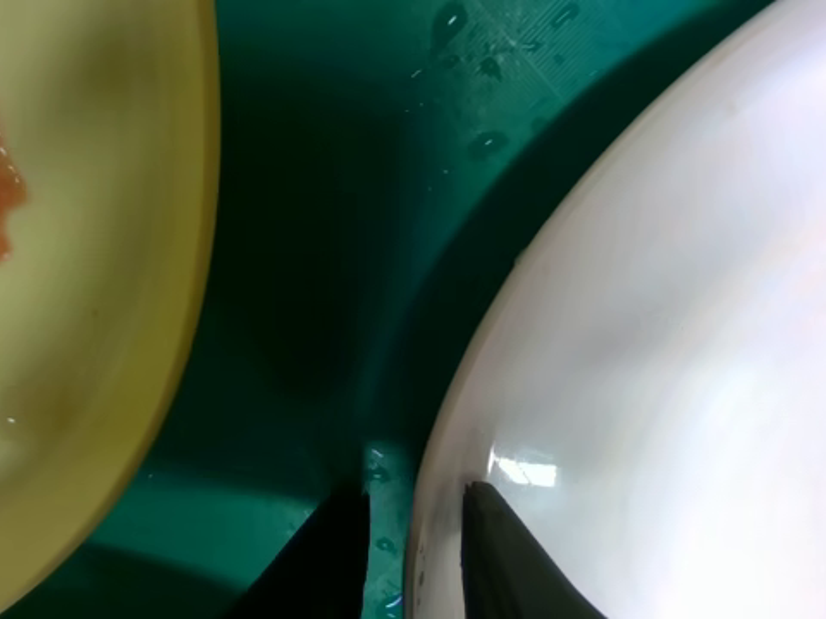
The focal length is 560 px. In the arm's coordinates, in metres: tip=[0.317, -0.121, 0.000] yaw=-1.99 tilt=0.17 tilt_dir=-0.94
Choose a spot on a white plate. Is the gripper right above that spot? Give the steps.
White plate: pixel (725, 317)
Where the gripper would land: (409, 501)
Gap right in the image ≈ 0.055 m
Gap up in the image ≈ 0.032 m
Image right, in the arm's axes = (cos(yaw), sin(yaw)) = (cos(-1.99), sin(-1.99)) = (-0.407, -0.913)
Image up, in the arm's axes = (-sin(yaw), cos(yaw)) = (0.913, -0.407)
Move = gap right * image right + gap up * image up = 0.055 * (-0.407, -0.913) + 0.032 * (0.913, -0.407) = (0.007, -0.063) m
New position = tip + move = (0.317, -0.121) + (0.007, -0.063) = (0.324, -0.184) m
Length of the move = sqrt(0.007^2 + (-0.063)^2) = 0.063 m
Lined up (within 0.02 m)? 0.063 >= 0.02, so no
